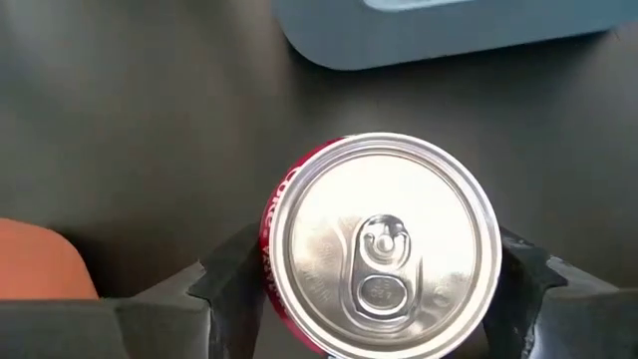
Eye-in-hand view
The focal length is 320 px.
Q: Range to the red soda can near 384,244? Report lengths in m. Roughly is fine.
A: 0.07 m.
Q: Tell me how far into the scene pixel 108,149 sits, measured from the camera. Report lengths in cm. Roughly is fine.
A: 21 cm.
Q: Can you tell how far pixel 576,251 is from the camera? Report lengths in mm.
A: 191 mm.
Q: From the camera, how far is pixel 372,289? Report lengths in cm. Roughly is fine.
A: 7 cm.
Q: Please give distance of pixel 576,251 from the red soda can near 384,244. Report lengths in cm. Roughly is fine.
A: 18 cm.
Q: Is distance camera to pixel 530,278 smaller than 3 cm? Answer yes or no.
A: No.
